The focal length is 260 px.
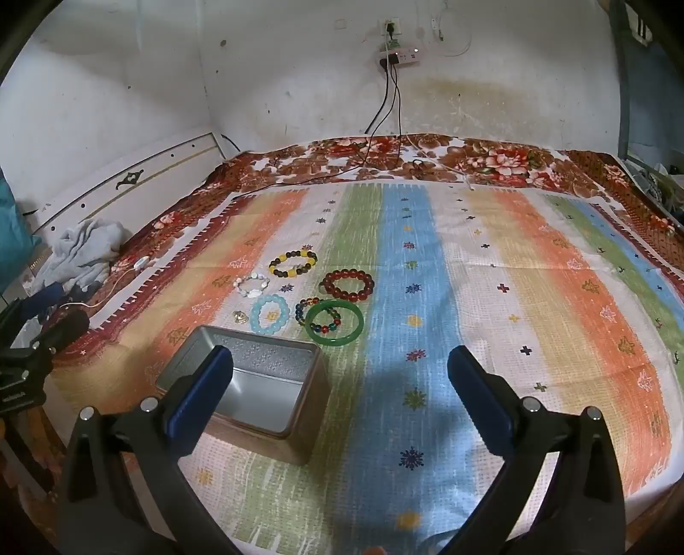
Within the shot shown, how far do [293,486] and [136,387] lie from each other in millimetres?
251

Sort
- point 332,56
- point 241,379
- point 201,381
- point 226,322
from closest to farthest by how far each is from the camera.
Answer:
point 201,381 → point 241,379 → point 226,322 → point 332,56

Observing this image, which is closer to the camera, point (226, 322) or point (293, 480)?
point (293, 480)

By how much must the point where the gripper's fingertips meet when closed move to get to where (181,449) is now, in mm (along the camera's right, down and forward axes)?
(-50, 17, -73)

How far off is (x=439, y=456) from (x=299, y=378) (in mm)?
160

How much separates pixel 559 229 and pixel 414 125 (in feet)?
2.535

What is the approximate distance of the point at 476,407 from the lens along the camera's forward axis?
0.263ft

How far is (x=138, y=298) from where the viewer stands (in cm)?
41.5

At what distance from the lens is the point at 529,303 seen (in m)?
0.303

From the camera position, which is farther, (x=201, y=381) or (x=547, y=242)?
(x=547, y=242)

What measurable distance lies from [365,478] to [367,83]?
4.055ft

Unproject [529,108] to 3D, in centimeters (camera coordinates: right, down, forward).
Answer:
(81.5, -73.0, 73.9)

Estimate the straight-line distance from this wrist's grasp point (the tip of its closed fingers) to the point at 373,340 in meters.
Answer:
0.181

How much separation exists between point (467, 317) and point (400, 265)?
0.481ft

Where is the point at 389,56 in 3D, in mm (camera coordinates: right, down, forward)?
(182, -844, 732)

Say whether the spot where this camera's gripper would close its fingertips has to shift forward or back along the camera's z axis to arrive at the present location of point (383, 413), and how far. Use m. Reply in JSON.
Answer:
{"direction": "forward", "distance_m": 0.091}

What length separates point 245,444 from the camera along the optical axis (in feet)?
0.608

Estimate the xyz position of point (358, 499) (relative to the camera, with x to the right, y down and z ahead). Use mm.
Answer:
(14, 181, 155)

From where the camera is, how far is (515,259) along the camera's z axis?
386mm

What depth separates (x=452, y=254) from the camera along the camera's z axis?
0.418 m

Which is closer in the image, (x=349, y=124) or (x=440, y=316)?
(x=440, y=316)

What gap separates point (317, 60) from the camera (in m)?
0.868

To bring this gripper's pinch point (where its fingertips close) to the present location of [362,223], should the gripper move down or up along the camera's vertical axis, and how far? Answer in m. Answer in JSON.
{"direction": "up", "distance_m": 0.147}

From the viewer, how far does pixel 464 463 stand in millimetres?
165

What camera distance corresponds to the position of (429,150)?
89.8 centimetres

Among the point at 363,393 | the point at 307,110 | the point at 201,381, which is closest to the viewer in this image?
the point at 201,381

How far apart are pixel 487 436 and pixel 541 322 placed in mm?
298
